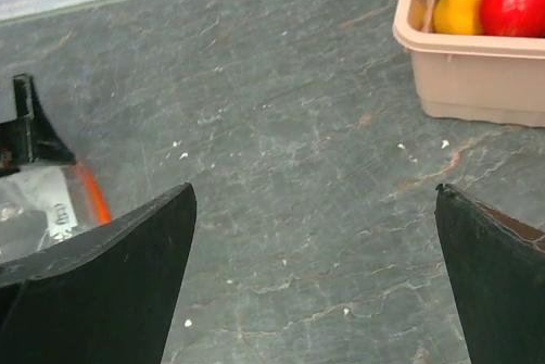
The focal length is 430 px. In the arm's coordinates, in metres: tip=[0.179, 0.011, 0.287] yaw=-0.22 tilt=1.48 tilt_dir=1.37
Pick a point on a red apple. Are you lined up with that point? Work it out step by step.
Red apple: pixel (520, 1)
Going straight down, the gripper lands at: (385, 330)
Error right in the image: about 0.169 m
Error up in the image: about 0.281 m
Image right, in the arm's axes = (cos(yaw), sin(yaw)) = (cos(-0.22), sin(-0.22)) = (0.976, -0.218)
Image up, in the arm's axes = (-sin(yaw), cos(yaw)) = (0.218, 0.976)
Move = error right * image right + error up * image up = 0.169 * (0.976, -0.218) + 0.281 * (0.218, 0.976) = (0.226, 0.237) m
Target = tip + move = (0.179, 0.011) + (0.226, 0.237) = (0.405, 0.248) m
Length of the move = sqrt(0.226^2 + 0.237^2) = 0.327 m
Lined up (within 0.02 m)? 0.327 >= 0.02, so no
